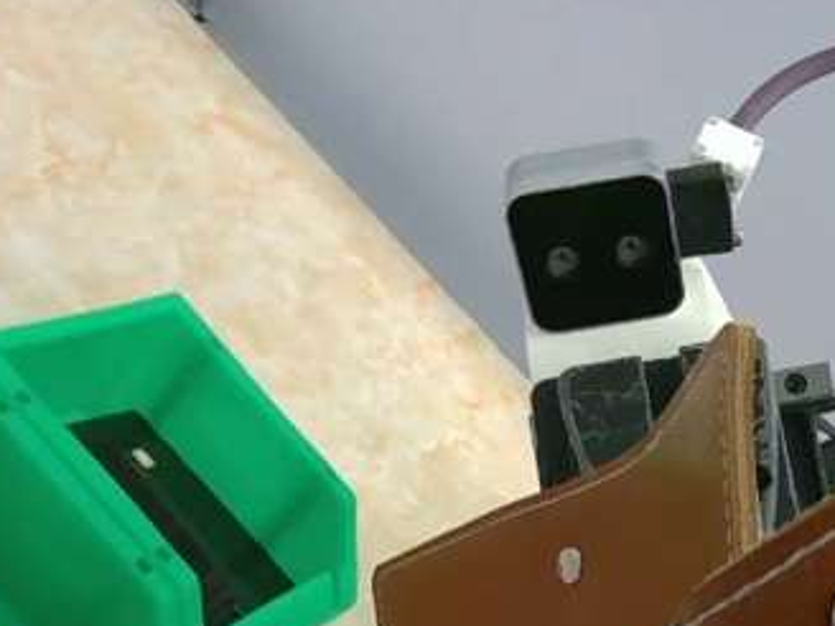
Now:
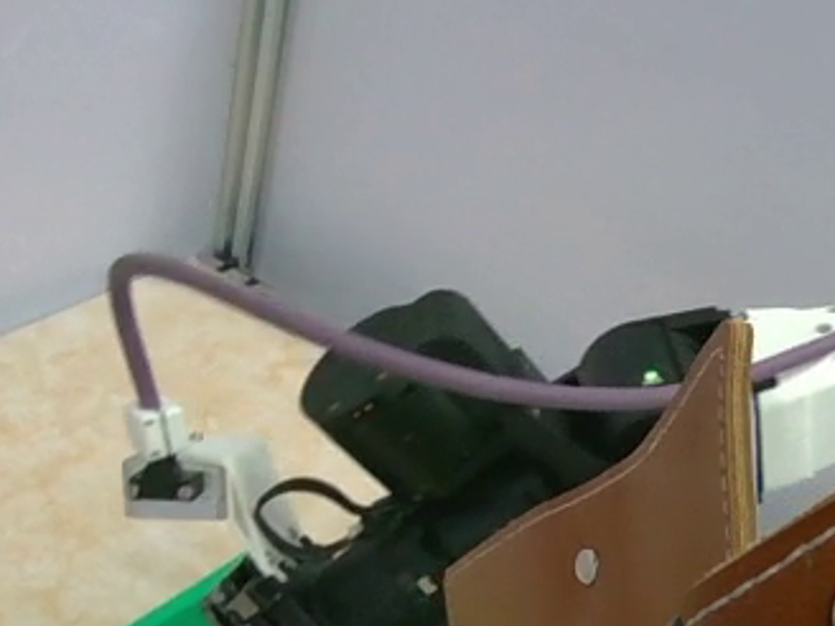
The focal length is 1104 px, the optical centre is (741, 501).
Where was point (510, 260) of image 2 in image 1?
[499, 109]
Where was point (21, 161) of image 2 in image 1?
out of view
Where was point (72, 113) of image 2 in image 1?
out of view
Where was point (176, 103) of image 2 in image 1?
out of view
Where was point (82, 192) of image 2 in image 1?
out of view
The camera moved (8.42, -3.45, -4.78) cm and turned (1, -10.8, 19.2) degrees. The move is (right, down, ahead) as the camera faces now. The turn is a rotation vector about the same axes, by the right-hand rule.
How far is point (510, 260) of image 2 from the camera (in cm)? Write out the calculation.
Match in image 1: (499, 109)
Lens distortion: small
Without the rotation = (499, 109) rotated by (-1, 10.8, -19.2) degrees = (601, 206)
Parallax in x = 601 − 510 = 91 px
Pixels from centre = 601 − 741 = -140 px
Depth = (focal length × move right − pixels from centre × move ahead) / parallax = (1104 × 8.42 − (-140) × (-4.78)) / 91 = (9295.68 − 669.2) / 91 = 8626.48 / 91 = 94.8 cm
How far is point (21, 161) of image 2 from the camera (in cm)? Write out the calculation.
Match in image 1: out of view, so can't triangulate
Estimated depth ≈ 78.7 cm
